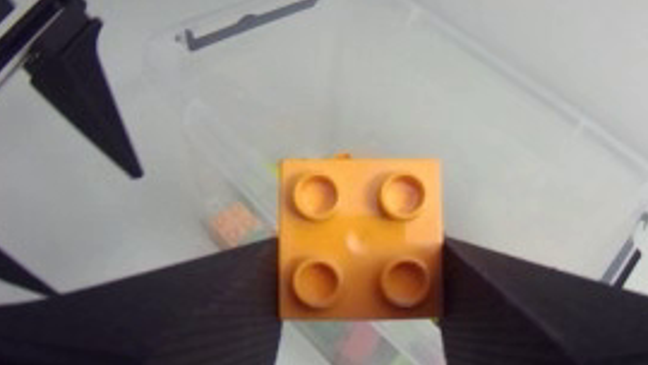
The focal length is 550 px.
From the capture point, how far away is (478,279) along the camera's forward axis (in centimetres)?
7.6

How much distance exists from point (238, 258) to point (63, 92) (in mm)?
200

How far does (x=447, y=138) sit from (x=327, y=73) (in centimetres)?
11.5

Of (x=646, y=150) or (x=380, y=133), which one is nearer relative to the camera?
(x=380, y=133)

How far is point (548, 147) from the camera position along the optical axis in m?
0.33

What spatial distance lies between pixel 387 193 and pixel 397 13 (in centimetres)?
30.7

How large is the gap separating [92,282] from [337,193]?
358mm

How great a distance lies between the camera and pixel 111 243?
41.9 centimetres

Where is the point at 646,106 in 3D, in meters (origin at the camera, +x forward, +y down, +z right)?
(0.511, -0.073, 0.346)

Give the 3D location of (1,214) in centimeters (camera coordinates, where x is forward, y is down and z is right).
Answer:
(41.8, 3.7, -28.2)

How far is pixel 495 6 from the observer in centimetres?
59.8

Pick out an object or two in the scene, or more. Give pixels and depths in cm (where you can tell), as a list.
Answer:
- square orange plastic duplo brick [363, 231]: 9.9 cm
- clear plastic container [548, 147]

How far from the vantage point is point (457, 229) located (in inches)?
16.58

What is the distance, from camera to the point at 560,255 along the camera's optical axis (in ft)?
1.16

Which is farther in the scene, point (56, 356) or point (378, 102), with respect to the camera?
point (378, 102)

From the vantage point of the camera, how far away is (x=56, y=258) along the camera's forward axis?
1.319ft

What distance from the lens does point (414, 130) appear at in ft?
1.34

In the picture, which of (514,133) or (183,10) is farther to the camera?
(183,10)
